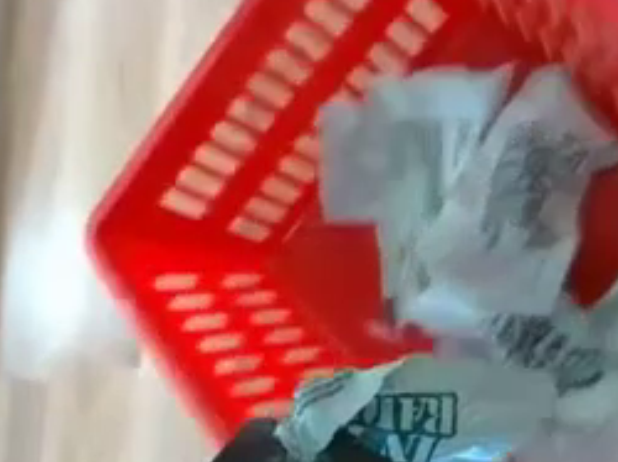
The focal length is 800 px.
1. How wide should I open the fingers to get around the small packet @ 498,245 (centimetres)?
2.5 centimetres
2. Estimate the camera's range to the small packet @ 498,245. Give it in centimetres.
16.1 centimetres
